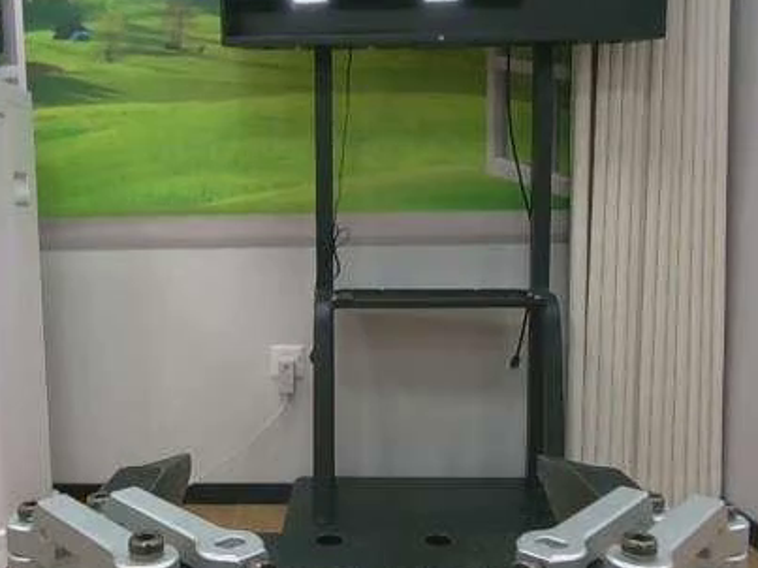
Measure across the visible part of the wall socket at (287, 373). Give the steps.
Real size: about 13.7 cm
Edges: (287, 345), (287, 397)
Apparent size = 397 - 345 = 52 px
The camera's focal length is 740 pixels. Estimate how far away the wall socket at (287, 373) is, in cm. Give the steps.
Distance = focal length * real size / apparent size = 740 * 13.7 / 52 = 195.0 cm
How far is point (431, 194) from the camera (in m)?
1.882
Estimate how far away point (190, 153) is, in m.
1.873
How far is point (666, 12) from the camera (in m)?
1.686
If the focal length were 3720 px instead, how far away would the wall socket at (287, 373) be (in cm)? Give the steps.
Distance = focal length * real size / apparent size = 3720 * 13.7 / 52 = 980.1 cm
